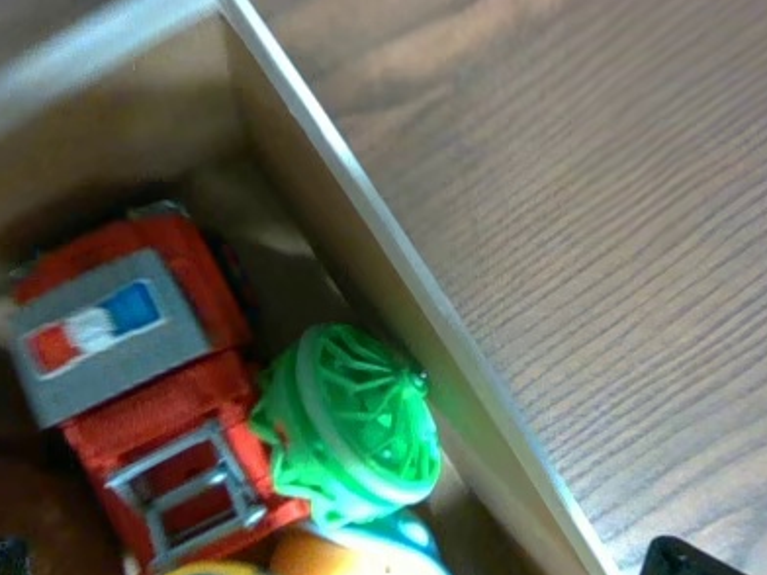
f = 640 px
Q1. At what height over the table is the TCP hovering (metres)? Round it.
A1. The fingertips are 0.12 m off the table.

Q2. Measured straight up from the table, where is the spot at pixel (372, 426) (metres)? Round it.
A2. The spot at pixel (372, 426) is 0.07 m above the table.

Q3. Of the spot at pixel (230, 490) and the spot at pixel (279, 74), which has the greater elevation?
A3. The one that's higher is the spot at pixel (279, 74).

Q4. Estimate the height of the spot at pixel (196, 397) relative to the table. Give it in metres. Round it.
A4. The spot at pixel (196, 397) is 0.07 m above the table.

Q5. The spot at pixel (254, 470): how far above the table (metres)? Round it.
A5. Measured up from the table, the spot at pixel (254, 470) is at 0.06 m.

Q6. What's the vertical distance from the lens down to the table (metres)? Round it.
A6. The lens's height over the table is 0.21 m.

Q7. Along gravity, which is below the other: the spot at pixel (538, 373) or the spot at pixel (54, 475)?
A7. The one that's lower is the spot at pixel (538, 373).

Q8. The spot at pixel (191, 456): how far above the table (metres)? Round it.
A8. Measured up from the table, the spot at pixel (191, 456) is at 0.06 m.

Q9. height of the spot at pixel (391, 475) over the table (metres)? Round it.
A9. The spot at pixel (391, 475) is 0.07 m above the table.

